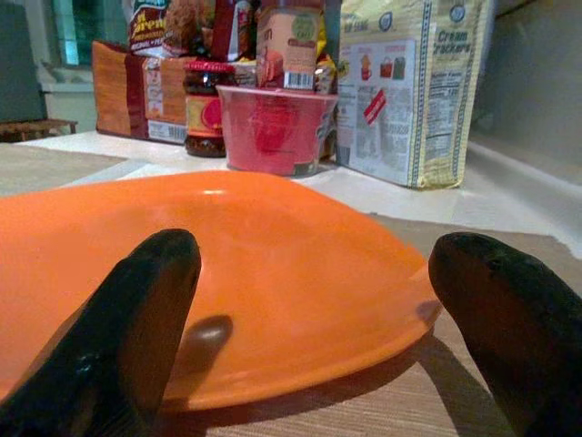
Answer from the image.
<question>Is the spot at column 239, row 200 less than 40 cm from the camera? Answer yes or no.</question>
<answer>Yes.</answer>
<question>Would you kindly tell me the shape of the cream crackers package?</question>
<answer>Roughly a rectangular block</answer>
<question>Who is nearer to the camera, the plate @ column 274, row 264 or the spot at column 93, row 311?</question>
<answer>The spot at column 93, row 311.</answer>
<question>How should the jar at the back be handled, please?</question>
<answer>Please grip it gently but firmly around its sides and keep it upright, as it may be breakable.</answer>
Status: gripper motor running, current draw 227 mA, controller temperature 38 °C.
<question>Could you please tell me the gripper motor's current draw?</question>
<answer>227 mA</answer>
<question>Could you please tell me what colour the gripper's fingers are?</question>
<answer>The gripper's fingers are black.</answer>
